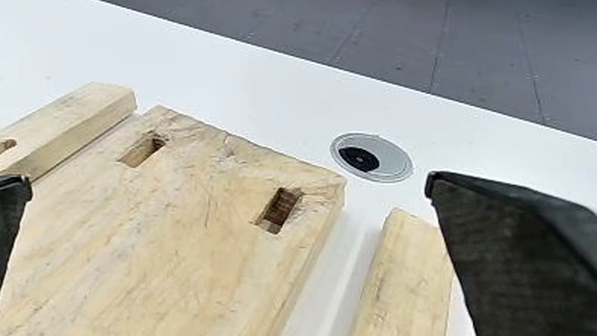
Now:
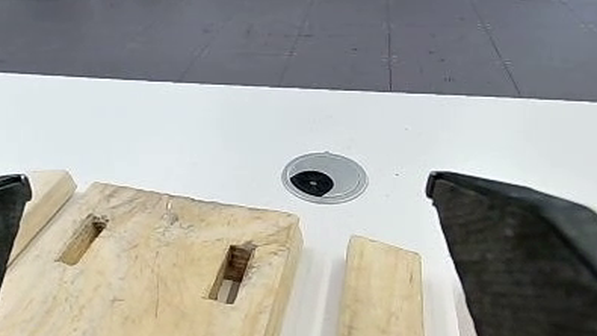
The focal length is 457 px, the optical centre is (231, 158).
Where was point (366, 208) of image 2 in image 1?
[406, 192]
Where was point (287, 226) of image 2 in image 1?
[335, 184]
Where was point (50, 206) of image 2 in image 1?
[113, 116]
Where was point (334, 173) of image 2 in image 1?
[381, 155]
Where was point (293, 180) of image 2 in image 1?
[341, 152]
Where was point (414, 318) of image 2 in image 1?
[443, 288]
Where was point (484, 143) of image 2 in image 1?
[529, 164]
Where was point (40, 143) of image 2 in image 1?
[105, 62]
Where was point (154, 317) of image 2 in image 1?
[204, 226]
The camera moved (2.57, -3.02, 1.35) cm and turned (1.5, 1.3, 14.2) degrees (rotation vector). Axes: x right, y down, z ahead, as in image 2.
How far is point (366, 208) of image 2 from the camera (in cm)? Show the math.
Match in image 1: (406, 192)
Lens distortion: small
Corrected for the turn = (406, 192) rotated by (-1.5, -1.3, -14.2) degrees = (399, 161)
Disparity in y = 161 - 208 = -47 px
Pixels from centre = 161 - 158 = 3 px
Depth = (focal length × move down - pixels from centre × move ahead) / disparity = (457 × (-3.02) - 3 × 1.35) / (-47) = (-1380.14 - 4.05) / (-47) = -1384.19 / (-47) = 29.5 cm
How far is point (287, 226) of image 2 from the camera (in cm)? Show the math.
Match in image 1: (335, 184)
Lens distortion: small
Corrected for the turn = (335, 184) rotated by (-1.5, -1.3, -14.2) degrees = (329, 171)
Disparity in y = 171 - 226 = -55 px
Pixels from centre = 171 - 158 = 13 px
Depth = (focal length × move down - pixels from centre × move ahead) / disparity = (457 × (-3.02) - 13 × 1.35) / (-55) = (-1380.14 - 17.55) / (-55) = -1397.69 / (-55) = 25.4 cm
